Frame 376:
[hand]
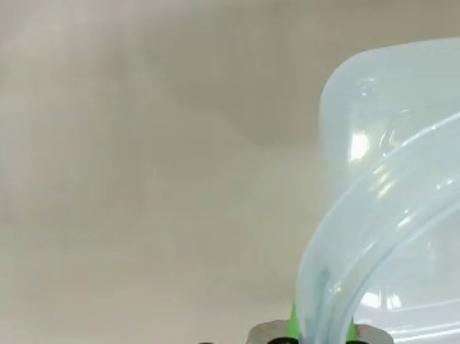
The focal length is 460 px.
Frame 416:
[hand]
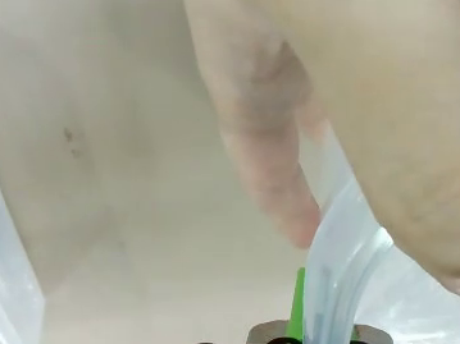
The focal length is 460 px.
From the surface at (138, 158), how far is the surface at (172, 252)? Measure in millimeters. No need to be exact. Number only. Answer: 78
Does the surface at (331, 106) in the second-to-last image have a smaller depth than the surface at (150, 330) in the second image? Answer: Yes
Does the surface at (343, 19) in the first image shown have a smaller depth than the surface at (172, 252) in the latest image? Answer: Yes
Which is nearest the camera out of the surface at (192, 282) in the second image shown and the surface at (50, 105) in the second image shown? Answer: surface at (50, 105) in the second image shown
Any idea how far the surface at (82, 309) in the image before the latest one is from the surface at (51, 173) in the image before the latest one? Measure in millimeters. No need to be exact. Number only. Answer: 119
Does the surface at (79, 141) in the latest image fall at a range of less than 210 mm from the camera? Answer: No
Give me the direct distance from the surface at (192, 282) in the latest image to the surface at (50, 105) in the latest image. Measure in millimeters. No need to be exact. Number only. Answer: 171
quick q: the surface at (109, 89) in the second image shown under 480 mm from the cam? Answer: Yes
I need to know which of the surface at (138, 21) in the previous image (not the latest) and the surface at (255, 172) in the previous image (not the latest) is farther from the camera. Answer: surface at (255, 172) in the previous image (not the latest)
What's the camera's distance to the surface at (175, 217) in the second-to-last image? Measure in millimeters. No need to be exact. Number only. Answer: 321
